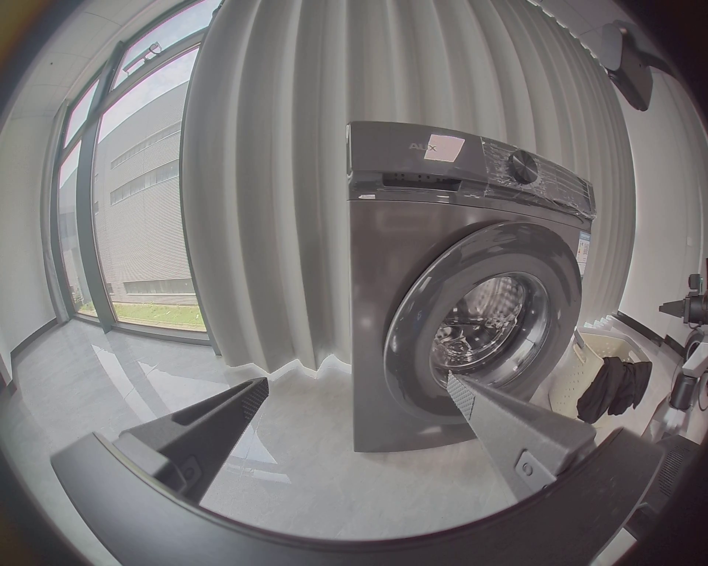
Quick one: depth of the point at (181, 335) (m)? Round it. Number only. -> 1.01
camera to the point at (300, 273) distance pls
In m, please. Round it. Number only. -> 0.69
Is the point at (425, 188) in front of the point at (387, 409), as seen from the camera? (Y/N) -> Y
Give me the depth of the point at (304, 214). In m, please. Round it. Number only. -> 0.64
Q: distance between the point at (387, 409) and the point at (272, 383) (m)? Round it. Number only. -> 0.63
